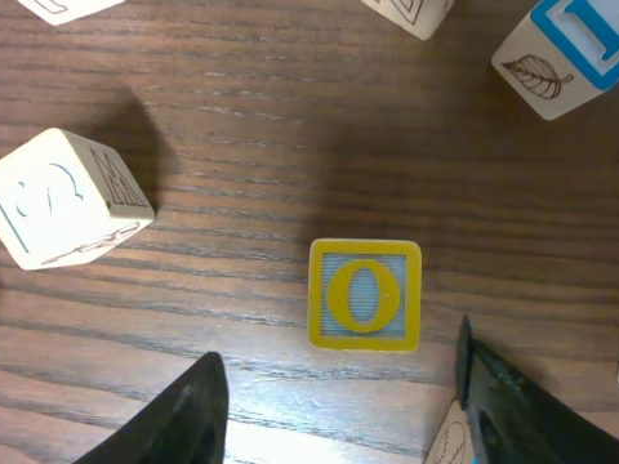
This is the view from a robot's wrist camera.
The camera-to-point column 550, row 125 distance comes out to 5.4 in.
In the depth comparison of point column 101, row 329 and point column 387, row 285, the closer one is point column 387, row 285.
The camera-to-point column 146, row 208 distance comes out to 5.6 in.
